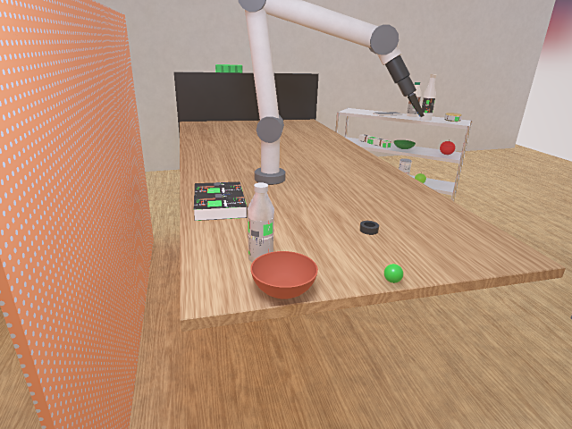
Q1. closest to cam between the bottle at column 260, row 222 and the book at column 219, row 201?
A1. It's the bottle.

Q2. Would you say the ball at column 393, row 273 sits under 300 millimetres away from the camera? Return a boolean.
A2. false

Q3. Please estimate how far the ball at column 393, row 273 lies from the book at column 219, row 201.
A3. Approximately 552 millimetres.

